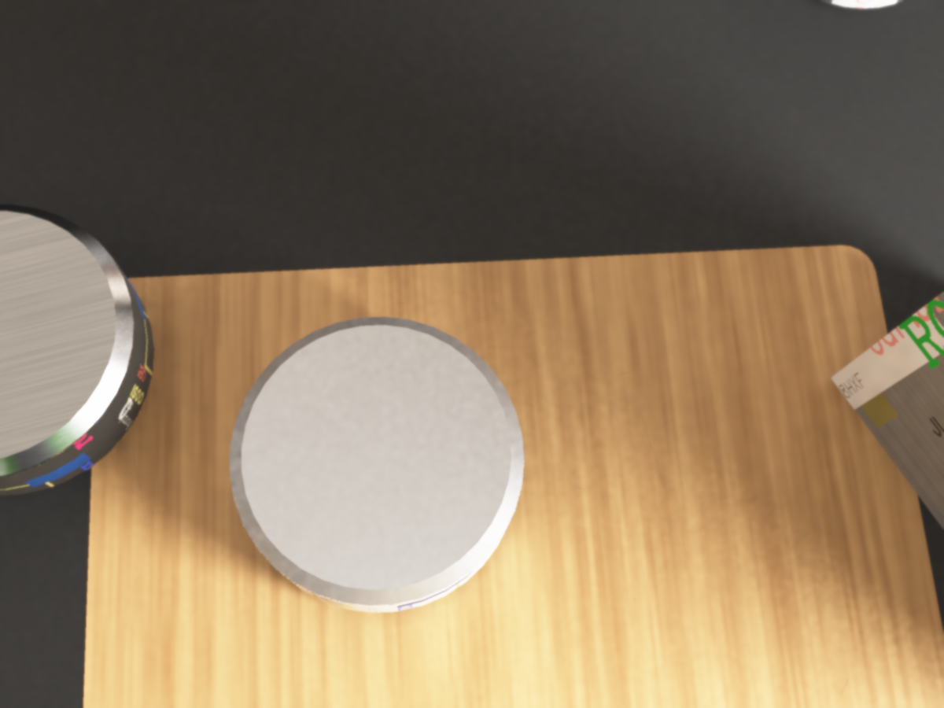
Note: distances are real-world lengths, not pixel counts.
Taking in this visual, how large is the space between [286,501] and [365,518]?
2.3cm

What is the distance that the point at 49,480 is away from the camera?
1.080 ft

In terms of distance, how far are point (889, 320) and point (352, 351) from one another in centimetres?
18.3

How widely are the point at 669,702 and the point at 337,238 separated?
0.599ft

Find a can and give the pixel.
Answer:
[377, 463]

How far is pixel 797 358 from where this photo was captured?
1.196 feet

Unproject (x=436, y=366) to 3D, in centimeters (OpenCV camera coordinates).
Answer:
(-1.0, 0.4, 32.2)

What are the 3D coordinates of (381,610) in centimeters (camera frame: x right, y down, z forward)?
(-2.6, 7.5, 32.1)

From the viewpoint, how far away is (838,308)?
37.1cm

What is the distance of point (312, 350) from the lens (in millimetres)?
321

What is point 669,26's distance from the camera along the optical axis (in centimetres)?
40.0

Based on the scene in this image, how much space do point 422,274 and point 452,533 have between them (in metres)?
0.10

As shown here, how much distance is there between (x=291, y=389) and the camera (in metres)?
0.32

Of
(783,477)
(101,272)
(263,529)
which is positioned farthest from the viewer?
(783,477)

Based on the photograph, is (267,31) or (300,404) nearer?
(300,404)

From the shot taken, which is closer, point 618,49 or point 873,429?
point 873,429

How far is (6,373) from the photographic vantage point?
1.034 feet

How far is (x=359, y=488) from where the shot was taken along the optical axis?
12.21 inches
